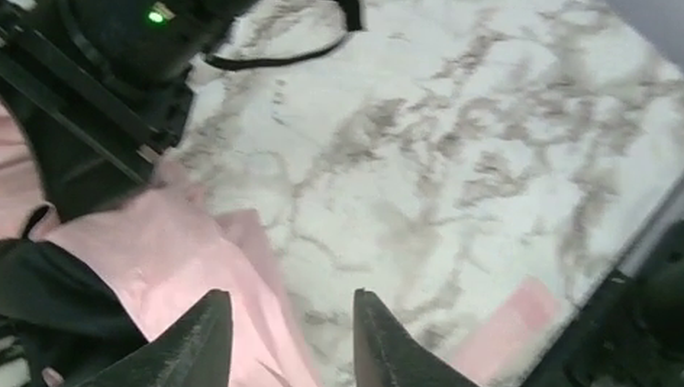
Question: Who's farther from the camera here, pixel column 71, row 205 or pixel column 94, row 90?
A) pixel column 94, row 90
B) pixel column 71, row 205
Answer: B

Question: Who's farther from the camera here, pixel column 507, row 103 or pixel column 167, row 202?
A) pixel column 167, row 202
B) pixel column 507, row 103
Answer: B

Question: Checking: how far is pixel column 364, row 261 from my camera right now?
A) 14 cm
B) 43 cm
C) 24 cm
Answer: B

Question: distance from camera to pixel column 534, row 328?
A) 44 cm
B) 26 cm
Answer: A

